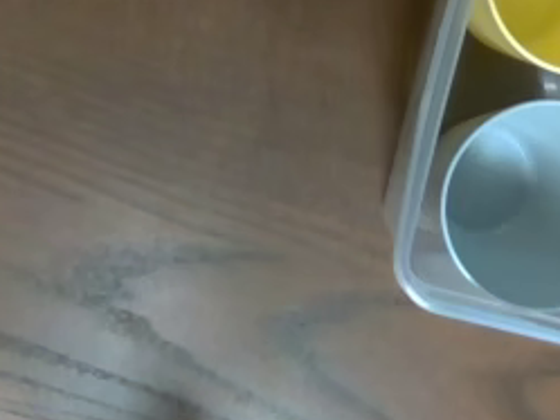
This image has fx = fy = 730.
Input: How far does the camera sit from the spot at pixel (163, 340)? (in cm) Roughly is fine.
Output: 35 cm
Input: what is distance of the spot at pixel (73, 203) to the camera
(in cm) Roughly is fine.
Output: 34 cm
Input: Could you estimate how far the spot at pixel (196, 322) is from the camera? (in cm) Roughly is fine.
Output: 35 cm
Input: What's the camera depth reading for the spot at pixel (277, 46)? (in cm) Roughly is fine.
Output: 33 cm
